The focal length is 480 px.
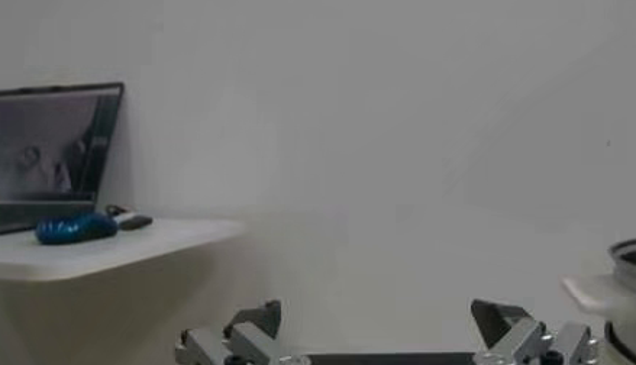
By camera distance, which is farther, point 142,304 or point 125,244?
point 142,304

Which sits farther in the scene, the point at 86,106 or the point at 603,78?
the point at 86,106

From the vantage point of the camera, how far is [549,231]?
602mm

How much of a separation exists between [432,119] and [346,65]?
0.457 feet

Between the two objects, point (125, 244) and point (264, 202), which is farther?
point (264, 202)

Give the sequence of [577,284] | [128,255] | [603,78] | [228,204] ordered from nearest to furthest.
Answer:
[577,284]
[128,255]
[603,78]
[228,204]

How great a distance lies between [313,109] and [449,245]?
0.872 feet

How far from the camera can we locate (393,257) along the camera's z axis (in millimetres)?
653

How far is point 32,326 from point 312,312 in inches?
18.32

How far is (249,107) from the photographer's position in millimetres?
702

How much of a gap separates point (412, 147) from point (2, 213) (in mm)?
547

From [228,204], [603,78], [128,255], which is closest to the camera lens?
[128,255]

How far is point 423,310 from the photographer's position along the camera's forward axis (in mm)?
644

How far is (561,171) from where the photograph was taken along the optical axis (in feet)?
1.959

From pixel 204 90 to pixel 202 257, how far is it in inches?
9.68

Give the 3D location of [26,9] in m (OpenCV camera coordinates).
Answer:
(-0.464, -0.276, 0.802)

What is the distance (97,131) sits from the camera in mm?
732

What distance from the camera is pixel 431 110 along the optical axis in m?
0.637

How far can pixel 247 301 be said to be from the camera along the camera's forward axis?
70.7 centimetres

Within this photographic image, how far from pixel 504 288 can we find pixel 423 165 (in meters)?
0.197

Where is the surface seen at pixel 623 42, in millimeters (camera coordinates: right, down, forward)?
(382, -175, 576)

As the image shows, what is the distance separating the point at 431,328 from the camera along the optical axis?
0.642 metres

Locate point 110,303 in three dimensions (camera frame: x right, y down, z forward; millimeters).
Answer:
(-320, 188, 754)
